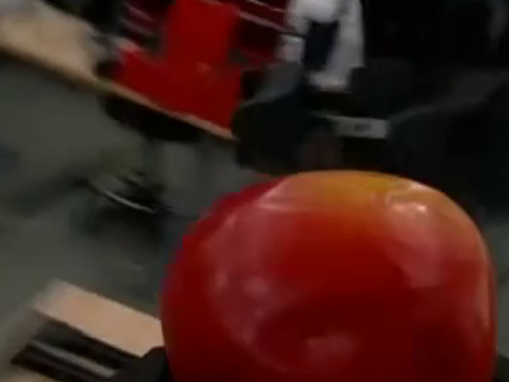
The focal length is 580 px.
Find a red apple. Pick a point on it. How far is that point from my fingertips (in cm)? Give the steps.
Where the fingertips would meet: at (327, 378), depth ~ 11.0 cm
Red apple: at (327, 338), depth ~ 7.8 cm
Forward = object depth - fingertip depth = 7.8 - 11.0 = -3.2 cm
Right of the fingertips ~ -0.3 cm
Down from the fingertips ~ -1.1 cm
Total distance = sqrt(forward**2 + right**2 + down**2) = sqrt((-3.2)**2 + (-0.3)**2 + (-1.1)**2) = 3.4 cm
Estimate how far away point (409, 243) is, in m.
0.08
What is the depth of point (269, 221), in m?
0.08
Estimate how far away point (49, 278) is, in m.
2.42
